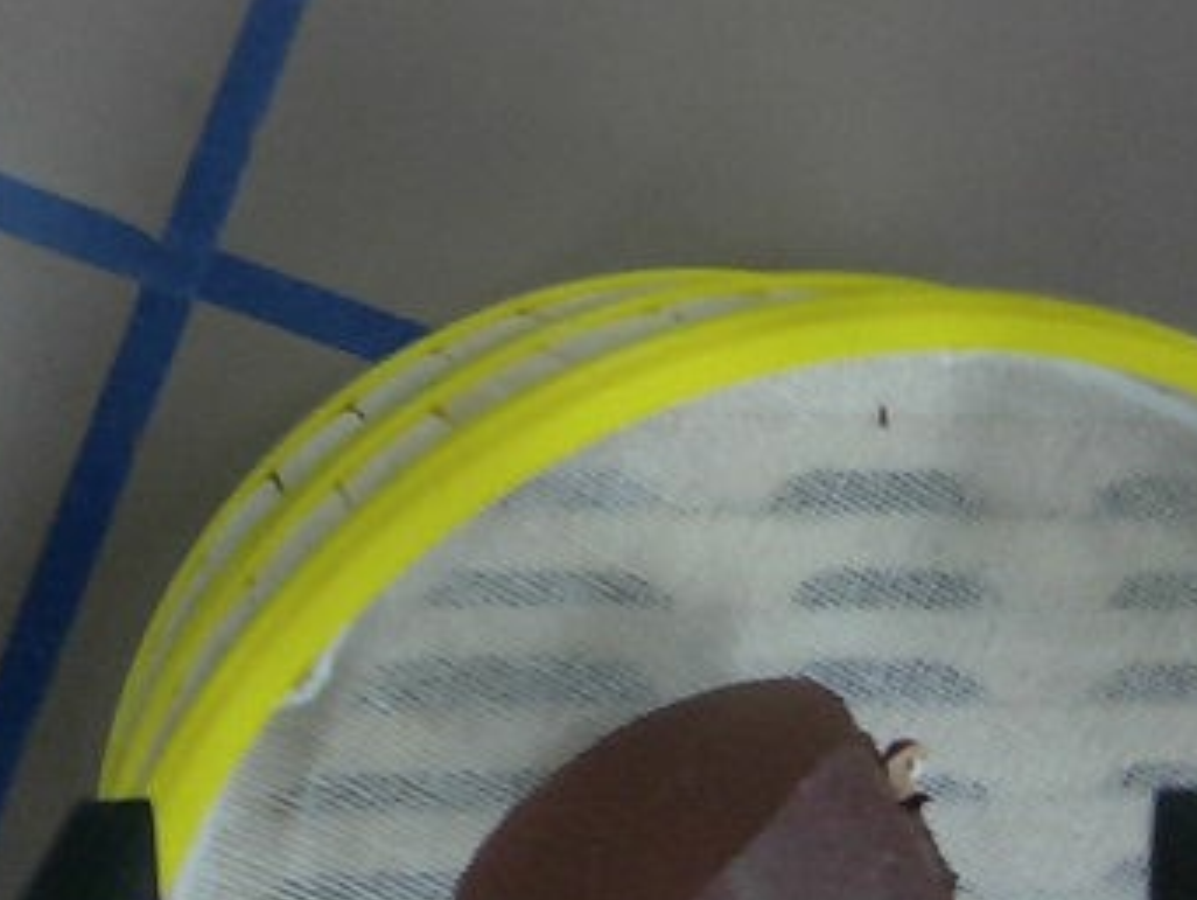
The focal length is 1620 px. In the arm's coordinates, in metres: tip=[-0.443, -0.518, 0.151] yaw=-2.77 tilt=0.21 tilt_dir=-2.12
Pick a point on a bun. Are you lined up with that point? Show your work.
Bun: pixel (715, 894)
Where the gripper would land: (523, 671)
Offset right in the picture ≈ 0.018 m
Offset up in the picture ≈ -0.020 m
Picture right, in the arm's axes = (cos(yaw), sin(yaw)) = (cos(-2.77), sin(-2.77)) = (-0.932, -0.363)
Picture up, in the arm's axes = (-sin(yaw), cos(yaw)) = (0.363, -0.932)
Move = offset right × picture right + offset up × picture up = 0.018 × (-0.932, -0.363) + (-0.020) × (0.363, -0.932) = (-0.024, 0.012) m
Target = tip + move = (-0.443, -0.518) + (-0.024, 0.012) = (-0.467, -0.506) m
Distance to move = √((-0.024)² + 0.012²) = 0.027 m
Lined up (within 0.02 m)? 0.027 ≥ 0.02, so no
